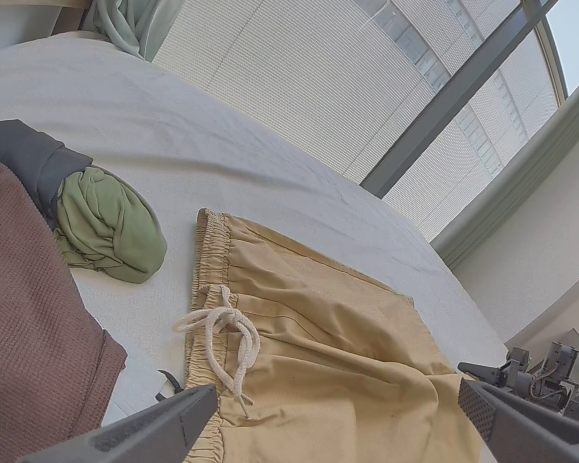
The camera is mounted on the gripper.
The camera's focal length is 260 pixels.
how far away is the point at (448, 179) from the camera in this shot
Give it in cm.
149.9 cm
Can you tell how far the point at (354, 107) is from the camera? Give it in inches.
49.3 in
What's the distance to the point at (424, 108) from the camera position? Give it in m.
1.304 m
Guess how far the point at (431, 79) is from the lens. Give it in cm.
120.3 cm
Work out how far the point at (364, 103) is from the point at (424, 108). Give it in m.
0.391 m
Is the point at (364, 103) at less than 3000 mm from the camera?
yes
